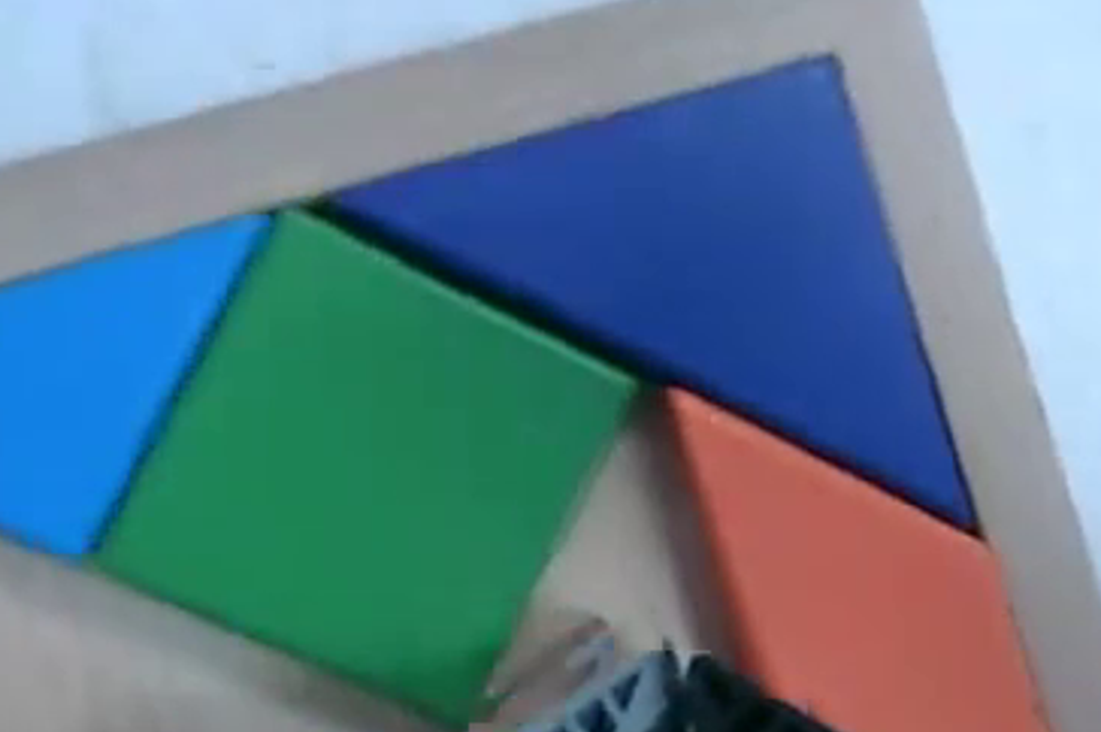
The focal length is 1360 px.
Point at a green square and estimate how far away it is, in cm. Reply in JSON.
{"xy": [367, 458], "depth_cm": 12.3}
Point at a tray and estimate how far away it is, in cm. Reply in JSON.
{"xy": [969, 334], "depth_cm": 13.5}
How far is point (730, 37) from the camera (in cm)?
13.0
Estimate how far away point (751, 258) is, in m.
0.13
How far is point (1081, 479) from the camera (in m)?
0.15
